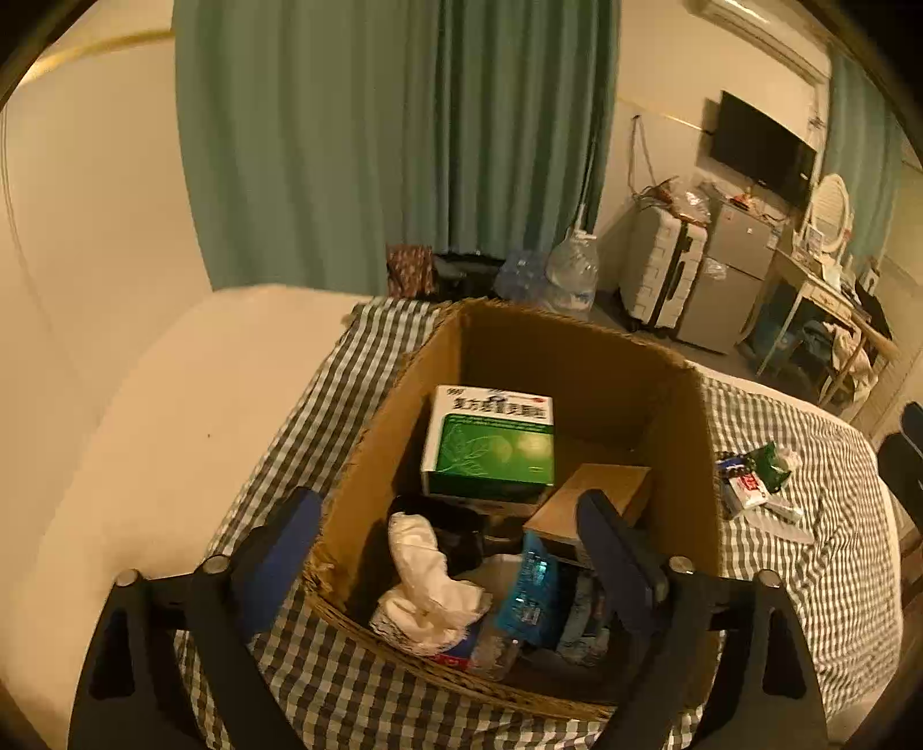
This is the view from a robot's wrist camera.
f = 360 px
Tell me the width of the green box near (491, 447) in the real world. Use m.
Best guess: 0.092 m.
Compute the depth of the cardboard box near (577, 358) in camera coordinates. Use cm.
That's 30.0 cm.
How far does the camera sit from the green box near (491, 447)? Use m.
Looks like 0.243 m.
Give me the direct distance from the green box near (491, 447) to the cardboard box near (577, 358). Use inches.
Somewhere around 4.8 in.
